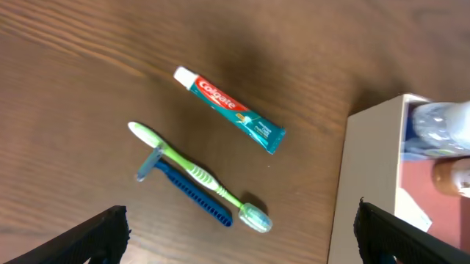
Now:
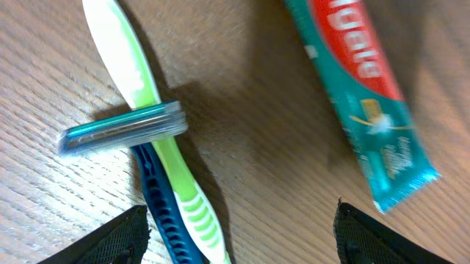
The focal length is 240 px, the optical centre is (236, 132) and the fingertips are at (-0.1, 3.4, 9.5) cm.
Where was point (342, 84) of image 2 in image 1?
[227, 112]
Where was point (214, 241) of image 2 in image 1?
[209, 180]
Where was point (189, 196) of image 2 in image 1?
[191, 168]
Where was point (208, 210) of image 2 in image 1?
[201, 170]
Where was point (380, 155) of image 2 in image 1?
[255, 131]
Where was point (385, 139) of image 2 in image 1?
[253, 124]
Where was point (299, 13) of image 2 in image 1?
[202, 97]
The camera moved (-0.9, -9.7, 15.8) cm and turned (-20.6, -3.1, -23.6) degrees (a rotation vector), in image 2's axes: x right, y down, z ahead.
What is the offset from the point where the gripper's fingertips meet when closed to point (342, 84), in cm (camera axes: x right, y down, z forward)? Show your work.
Same point in image 1: (227, 112)
Lens distortion: small
With the camera's turn undone = (227, 112) rotated by (20.6, 3.1, 23.6) degrees = (268, 21)
Disparity in x = 268 - 342 = -74 px
Pixels from centre = 268 - 236 = 32 px
Depth = (focal length * move right - pixels from centre * move ahead) / disparity = (240 * (-0.9) - 32 * 15.8) / (-74) = (-216 - 505.6) / (-74) = -721.6 / (-74) = 9.8 cm
Right of the camera = (x - centre x) * depth / focal length = (342 - 236) * 9.8 / 240 = 4.3 cm
Down from the camera = (y - centre y) * depth / focal length = (84 - 132) * 9.8 / 240 = -2.0 cm
Offset = (right, down, depth) - fingertips = (4.3, -2.0, 9.8) - (-0.1, 3.4, 9.5) = (4.4, -5.4, 0.3) cm
Between the fingers? no
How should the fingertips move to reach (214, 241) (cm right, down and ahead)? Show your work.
Same point in image 1: (209, 180)
Lens distortion: small
With the camera's turn undone = (209, 180) rotated by (20.6, 3.1, 23.6) degrees = (223, 83)
Disparity in y = 83 - 241 = -158 px
Pixels from centre = 83 - 132 = -49 px
Depth = (focal length * move down - pixels from centre * move ahead) / disparity = (240 * (-9.7) - (-49) * 15.8) / (-158) = (-2328 - (-774.2)) / (-158) = -1553.8 / (-158) = 9.8 cm
Right of the camera = (x - centre x) * depth / focal length = (214 - 236) * 9.8 / 240 = -0.9 cm
Down from the camera = (y - centre y) * depth / focal length = (241 - 132) * 9.8 / 240 = 4.5 cm
Offset = (right, down, depth) - fingertips = (-0.9, 4.5, 9.8) - (-0.1, 3.4, 9.5) = (-0.8, 1.1, 0.3) cm
Between the fingers? maybe
